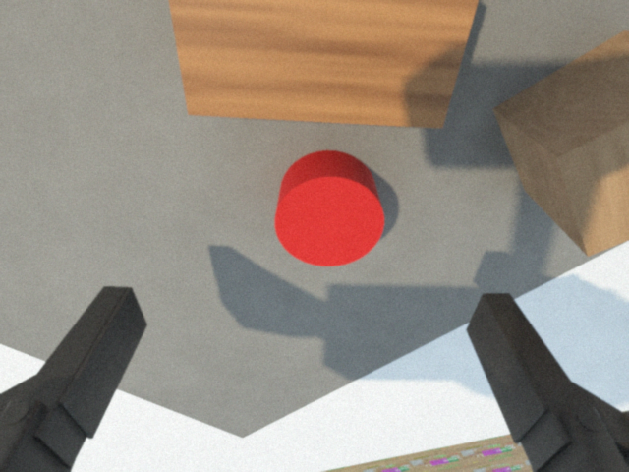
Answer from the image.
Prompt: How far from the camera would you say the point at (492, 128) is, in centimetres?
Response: 11.8 centimetres

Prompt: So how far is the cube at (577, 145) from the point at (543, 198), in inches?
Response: 1.4 inches

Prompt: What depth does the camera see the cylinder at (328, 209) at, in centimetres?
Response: 11.4 centimetres

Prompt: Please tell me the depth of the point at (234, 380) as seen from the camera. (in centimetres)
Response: 21.5 centimetres

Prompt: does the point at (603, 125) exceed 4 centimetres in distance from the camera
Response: yes

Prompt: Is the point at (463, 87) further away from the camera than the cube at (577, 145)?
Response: yes

